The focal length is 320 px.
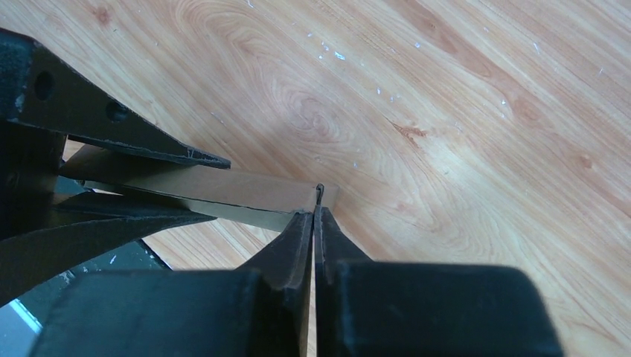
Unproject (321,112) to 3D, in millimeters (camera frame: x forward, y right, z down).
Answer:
(231, 7, -46)

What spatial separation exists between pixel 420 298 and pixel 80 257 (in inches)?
4.95

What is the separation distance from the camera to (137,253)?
25.9 centimetres

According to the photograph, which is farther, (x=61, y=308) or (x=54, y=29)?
(x=54, y=29)

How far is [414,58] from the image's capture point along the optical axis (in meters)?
0.22

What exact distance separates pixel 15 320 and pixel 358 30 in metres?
0.37

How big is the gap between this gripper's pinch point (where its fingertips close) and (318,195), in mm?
13

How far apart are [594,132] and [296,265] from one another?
0.23 m

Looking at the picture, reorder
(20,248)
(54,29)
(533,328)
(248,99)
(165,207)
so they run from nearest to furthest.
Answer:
(533,328), (20,248), (165,207), (248,99), (54,29)

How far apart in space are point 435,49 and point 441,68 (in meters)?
0.01

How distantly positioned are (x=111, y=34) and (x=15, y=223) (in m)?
0.21

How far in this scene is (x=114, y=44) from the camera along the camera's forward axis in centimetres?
25.7

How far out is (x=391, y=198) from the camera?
225 mm

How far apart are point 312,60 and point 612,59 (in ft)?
0.63

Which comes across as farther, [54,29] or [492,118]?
[54,29]

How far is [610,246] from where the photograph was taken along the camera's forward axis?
203 mm

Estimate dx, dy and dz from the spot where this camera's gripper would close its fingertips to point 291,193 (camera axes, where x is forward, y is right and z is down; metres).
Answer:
(0.000, -0.004, -0.010)

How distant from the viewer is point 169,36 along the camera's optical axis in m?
0.25

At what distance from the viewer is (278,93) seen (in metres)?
0.24

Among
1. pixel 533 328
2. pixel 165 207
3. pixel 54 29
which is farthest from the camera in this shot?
pixel 54 29

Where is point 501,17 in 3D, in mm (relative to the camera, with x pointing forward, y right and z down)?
(209, 125, -105)

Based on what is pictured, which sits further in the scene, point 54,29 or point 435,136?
point 54,29

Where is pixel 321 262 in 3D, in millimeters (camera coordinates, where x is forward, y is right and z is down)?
(82, 2, 22)

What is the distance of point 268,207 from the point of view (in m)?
0.14

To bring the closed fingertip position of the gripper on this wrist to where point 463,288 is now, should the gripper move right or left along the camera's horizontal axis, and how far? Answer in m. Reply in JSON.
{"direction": "right", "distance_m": 0.021}

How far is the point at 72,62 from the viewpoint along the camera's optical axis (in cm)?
26.4

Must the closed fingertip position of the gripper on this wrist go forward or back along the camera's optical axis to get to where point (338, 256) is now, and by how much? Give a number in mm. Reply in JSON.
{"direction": "back", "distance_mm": 62}
